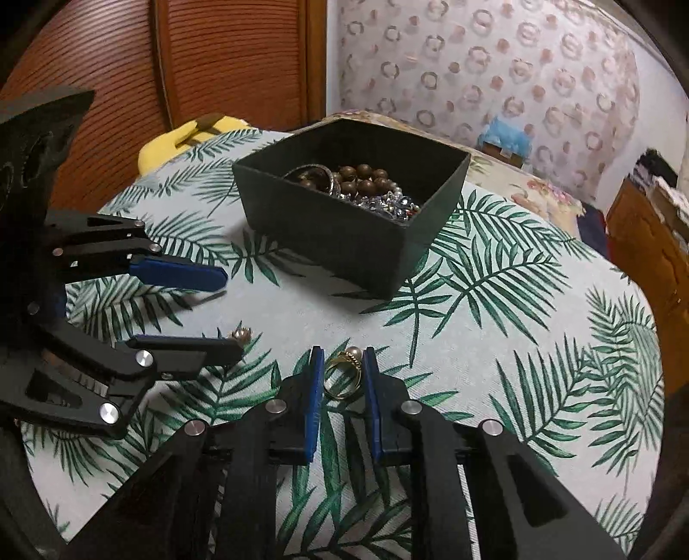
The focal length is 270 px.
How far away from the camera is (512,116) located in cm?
125.9

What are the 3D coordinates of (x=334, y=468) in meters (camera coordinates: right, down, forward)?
(-0.004, 0.078, 0.098)

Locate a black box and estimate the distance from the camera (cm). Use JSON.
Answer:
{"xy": [351, 224], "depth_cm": 12.6}

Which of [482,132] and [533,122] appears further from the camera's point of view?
[482,132]

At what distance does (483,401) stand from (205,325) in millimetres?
161

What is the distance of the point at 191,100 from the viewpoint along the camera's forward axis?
62.6 centimetres

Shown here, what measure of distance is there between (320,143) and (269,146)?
0.190ft

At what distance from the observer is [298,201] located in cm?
13.7

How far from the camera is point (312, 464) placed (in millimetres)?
99

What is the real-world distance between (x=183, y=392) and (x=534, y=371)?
0.199 meters

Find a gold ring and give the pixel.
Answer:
(343, 374)

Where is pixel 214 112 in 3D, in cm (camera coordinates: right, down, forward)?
(-48.0, -66.4, 73.6)

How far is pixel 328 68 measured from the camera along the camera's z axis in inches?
63.80

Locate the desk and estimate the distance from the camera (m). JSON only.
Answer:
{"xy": [517, 344], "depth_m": 0.133}

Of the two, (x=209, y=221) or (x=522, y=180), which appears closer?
(x=209, y=221)

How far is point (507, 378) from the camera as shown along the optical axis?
0.121 meters

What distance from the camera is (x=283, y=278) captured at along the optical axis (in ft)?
0.541

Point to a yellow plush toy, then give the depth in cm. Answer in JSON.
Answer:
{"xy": [181, 138], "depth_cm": 51.5}

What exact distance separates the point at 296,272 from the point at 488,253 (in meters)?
0.143

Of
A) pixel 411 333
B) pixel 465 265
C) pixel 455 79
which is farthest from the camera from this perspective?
pixel 455 79

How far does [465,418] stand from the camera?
0.361 feet
